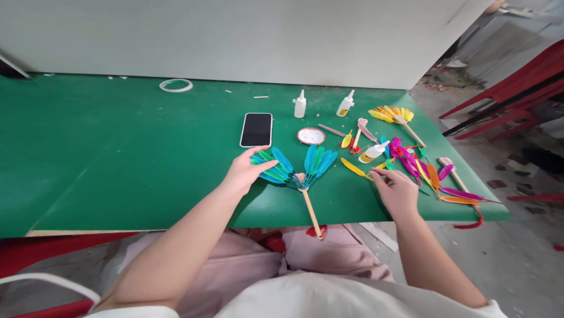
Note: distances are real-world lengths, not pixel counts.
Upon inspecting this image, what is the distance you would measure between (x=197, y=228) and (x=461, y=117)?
2.51 metres

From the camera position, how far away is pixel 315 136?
388mm

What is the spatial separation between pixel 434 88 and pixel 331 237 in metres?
2.72

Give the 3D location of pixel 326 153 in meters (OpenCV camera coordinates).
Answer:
(0.102, -0.016, 0.323)

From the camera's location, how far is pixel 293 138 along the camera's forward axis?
389 millimetres

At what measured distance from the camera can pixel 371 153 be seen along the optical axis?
0.29m

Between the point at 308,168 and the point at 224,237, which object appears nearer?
the point at 308,168

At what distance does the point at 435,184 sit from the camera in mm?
301

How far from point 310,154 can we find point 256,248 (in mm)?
332

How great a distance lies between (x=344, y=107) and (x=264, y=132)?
24.8cm

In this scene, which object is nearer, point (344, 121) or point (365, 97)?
point (344, 121)

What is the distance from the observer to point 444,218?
11.18 inches

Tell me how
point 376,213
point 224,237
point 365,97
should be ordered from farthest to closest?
point 365,97
point 224,237
point 376,213

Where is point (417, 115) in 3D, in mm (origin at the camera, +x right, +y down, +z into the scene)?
(454, -193, 436)

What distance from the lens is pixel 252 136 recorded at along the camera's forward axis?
388mm

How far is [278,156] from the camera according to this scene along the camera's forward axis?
31.2cm

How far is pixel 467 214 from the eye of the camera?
0.27 metres

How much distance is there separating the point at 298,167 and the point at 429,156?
35.7cm

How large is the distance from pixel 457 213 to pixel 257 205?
0.43 m

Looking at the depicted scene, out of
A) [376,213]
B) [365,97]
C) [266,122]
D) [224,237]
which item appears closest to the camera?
[376,213]

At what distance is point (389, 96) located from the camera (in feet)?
1.62

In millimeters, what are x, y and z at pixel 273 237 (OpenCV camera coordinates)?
(-24, 327, 478)

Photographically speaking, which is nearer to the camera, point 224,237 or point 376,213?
point 376,213
